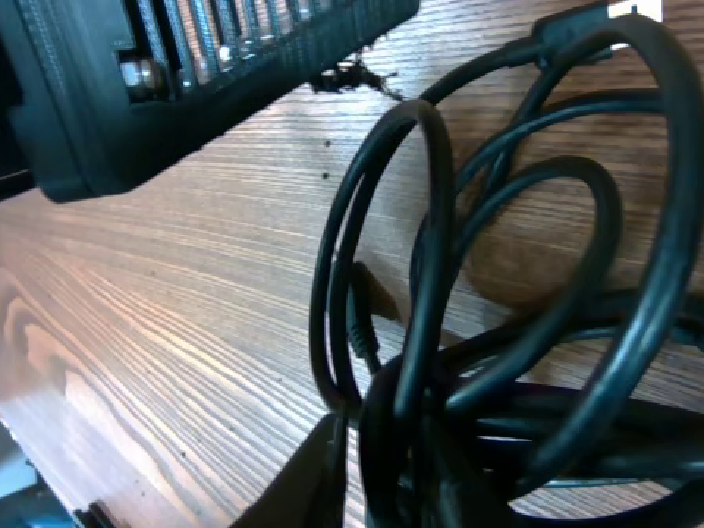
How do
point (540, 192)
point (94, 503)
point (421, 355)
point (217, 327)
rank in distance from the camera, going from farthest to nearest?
point (94, 503) > point (217, 327) > point (540, 192) > point (421, 355)

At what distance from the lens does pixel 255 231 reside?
254mm

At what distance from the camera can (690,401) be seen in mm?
126

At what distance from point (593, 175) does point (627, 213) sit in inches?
0.69

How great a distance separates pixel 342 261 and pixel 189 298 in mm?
177

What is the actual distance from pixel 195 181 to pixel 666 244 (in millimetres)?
269

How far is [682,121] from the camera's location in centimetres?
6.7

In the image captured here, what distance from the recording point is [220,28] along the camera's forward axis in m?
0.096

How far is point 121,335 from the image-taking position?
15.39 inches

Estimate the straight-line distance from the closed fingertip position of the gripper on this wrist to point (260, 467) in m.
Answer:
0.206

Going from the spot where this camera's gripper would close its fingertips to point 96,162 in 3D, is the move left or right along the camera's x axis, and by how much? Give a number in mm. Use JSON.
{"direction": "left", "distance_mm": 55}

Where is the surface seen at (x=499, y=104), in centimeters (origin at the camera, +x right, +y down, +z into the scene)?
(4.9, -5.3, 15.5)

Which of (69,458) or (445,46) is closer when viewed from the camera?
(445,46)

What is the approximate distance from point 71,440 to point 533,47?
563mm

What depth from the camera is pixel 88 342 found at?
44.2 cm

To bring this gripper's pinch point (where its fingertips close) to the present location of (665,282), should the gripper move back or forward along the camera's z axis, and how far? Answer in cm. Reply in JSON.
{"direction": "back", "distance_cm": 3.4}

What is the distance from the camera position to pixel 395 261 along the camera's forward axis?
0.193m

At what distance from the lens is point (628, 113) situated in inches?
5.08

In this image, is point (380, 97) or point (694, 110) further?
point (380, 97)

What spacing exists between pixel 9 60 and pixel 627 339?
0.110 metres

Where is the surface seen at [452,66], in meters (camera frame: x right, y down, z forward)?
(0.036, -0.070, 0.166)

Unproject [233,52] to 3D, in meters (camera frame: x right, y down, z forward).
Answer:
(-0.024, -0.043, 0.098)

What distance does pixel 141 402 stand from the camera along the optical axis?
37.8cm

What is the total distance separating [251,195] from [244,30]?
15.9 cm

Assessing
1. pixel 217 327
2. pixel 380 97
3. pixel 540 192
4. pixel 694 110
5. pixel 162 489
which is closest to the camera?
pixel 694 110

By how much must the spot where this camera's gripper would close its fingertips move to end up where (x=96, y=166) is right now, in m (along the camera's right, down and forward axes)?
(-0.055, -0.053, -0.002)

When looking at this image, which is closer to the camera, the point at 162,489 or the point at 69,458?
the point at 162,489
